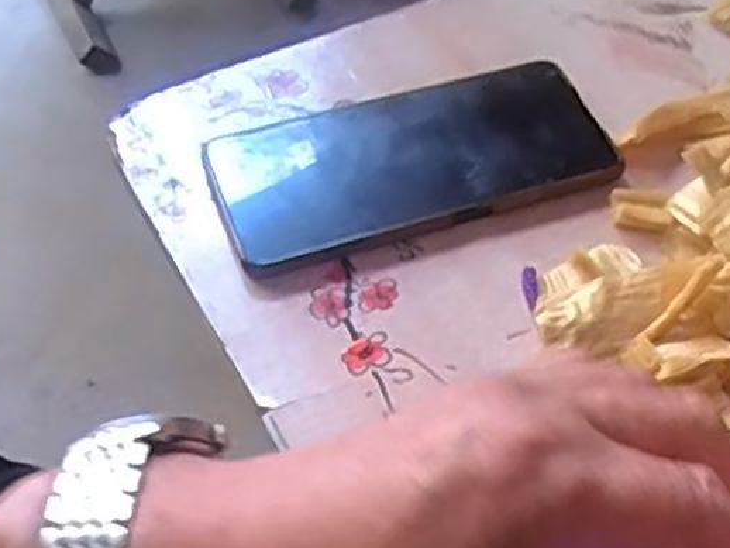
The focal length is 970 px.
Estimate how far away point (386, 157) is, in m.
0.404
